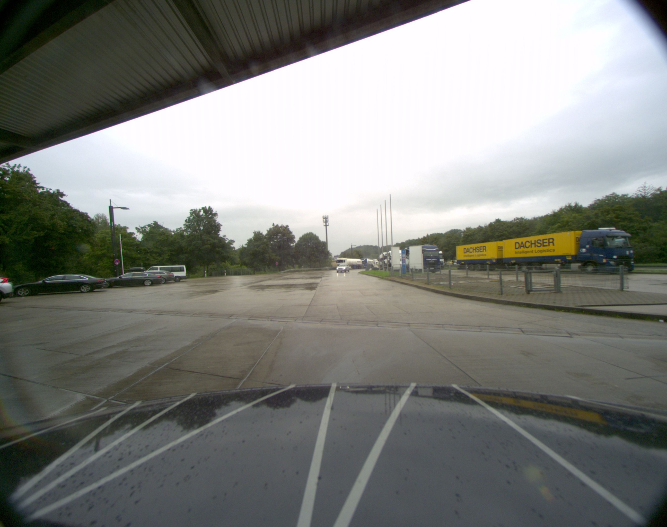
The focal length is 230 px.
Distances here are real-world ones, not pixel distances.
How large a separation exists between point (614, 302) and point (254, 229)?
5678 cm

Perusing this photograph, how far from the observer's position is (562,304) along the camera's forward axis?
24.3ft

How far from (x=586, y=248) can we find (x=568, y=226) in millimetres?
22385

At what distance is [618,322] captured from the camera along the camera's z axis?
5.64 metres

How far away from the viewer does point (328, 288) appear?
1609cm

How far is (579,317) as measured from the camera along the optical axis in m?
6.24

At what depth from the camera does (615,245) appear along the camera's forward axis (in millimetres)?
19408

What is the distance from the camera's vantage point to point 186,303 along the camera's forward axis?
1096 centimetres

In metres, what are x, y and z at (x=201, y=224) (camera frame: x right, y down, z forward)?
(-23.90, -7.41, 41.94)

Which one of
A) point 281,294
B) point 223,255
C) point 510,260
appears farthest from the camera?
point 223,255

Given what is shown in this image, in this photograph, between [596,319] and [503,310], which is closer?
[596,319]

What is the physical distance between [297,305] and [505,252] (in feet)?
99.2

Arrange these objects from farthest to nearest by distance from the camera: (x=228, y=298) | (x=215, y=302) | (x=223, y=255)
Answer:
1. (x=223, y=255)
2. (x=228, y=298)
3. (x=215, y=302)

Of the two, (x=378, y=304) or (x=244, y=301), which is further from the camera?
(x=244, y=301)

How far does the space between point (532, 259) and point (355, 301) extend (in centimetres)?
2613

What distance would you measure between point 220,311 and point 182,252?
41.5m

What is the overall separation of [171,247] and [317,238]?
34.4 metres

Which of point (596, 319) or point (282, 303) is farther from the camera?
point (282, 303)

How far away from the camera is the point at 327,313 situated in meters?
7.95

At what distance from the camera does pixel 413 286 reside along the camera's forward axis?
1474 centimetres

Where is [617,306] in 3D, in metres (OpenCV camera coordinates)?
(8.36, 1.18, 6.92)

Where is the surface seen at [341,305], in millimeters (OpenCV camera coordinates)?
(263, 1554, 9151)

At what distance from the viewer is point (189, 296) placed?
13.9 meters
